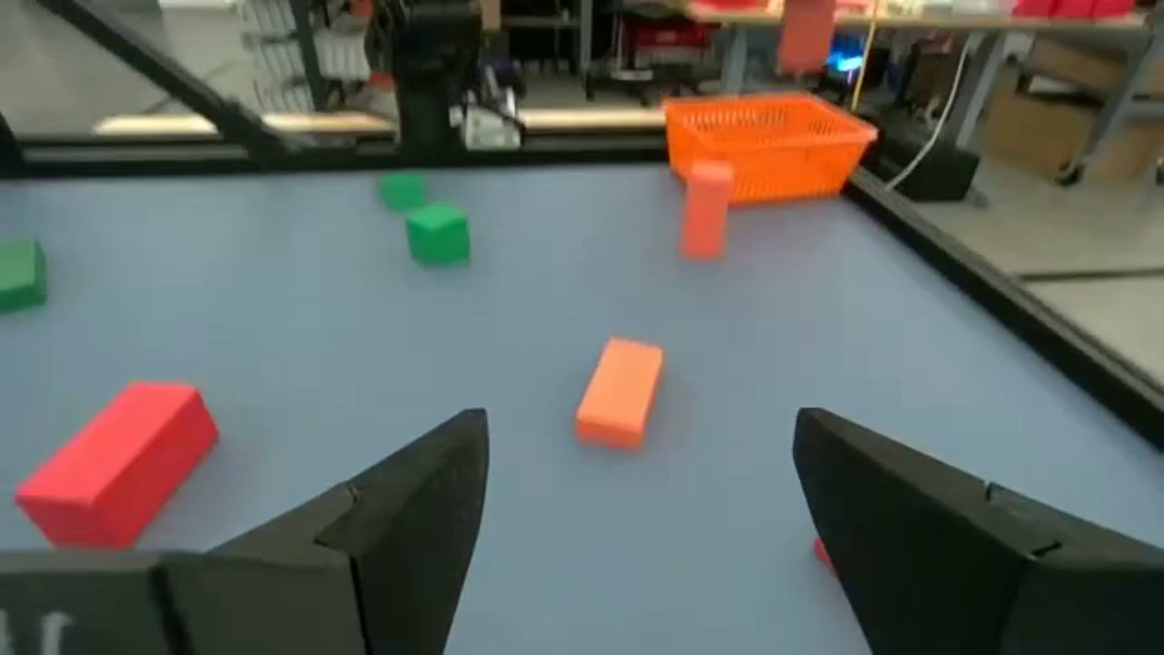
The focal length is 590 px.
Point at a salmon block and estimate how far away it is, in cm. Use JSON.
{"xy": [621, 392], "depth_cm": 27.5}
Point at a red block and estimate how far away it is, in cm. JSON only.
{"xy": [95, 493], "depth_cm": 20.3}
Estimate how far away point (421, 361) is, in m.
0.314
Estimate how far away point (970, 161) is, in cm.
258.2
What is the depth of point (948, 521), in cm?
6.7
